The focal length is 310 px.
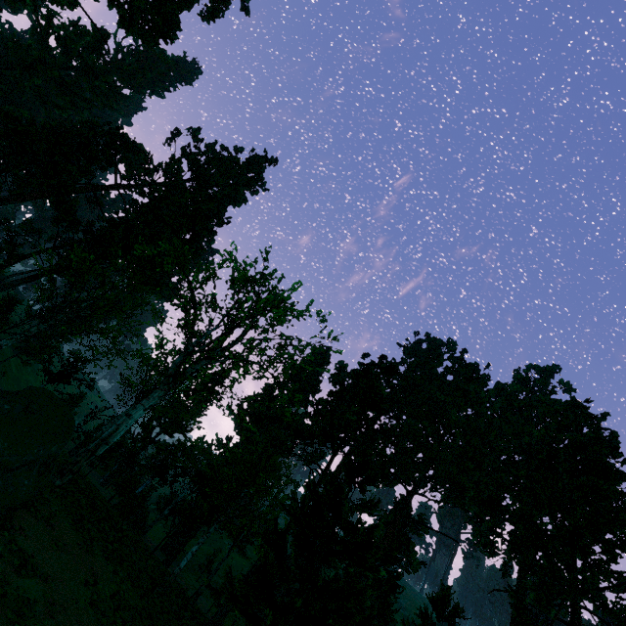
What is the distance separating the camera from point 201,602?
109ft

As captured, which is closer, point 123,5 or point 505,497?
point 123,5

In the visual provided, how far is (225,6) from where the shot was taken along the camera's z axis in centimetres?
2884

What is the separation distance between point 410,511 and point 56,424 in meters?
44.1

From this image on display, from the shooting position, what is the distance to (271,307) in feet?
81.2

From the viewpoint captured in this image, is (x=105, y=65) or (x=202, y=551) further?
(x=105, y=65)

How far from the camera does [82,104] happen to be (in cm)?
6272

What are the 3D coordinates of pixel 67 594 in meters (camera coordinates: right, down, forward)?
(-10.48, 12.02, 13.38)

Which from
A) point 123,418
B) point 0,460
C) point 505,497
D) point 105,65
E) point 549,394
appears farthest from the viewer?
point 105,65

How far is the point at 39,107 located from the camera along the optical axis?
2675 inches

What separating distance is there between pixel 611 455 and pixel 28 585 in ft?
134

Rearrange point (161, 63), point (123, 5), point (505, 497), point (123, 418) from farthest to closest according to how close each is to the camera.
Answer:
point (161, 63), point (505, 497), point (123, 5), point (123, 418)

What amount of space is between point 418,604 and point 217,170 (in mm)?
99733

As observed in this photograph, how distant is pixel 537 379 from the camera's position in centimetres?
6103

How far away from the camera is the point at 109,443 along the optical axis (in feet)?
66.8

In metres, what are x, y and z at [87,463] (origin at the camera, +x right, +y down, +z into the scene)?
(-14.07, 9.37, 19.53)

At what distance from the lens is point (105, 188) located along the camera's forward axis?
35344 mm

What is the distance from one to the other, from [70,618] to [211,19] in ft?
140

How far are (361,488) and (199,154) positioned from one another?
39.3 m

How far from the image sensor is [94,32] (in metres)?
60.2

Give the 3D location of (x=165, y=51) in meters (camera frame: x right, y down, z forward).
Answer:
(-33.30, -59.19, 70.81)

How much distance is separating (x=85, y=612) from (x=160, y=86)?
91043 mm

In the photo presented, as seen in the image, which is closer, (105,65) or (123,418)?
(123,418)
